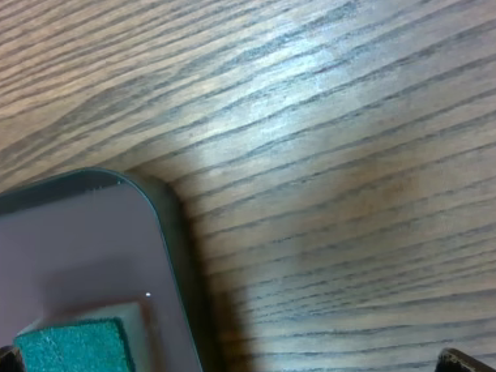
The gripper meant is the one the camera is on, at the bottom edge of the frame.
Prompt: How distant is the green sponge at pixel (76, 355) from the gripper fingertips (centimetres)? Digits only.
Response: 10.9

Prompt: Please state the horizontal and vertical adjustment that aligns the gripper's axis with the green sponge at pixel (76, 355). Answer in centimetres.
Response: left by 6.5, then down by 5.8

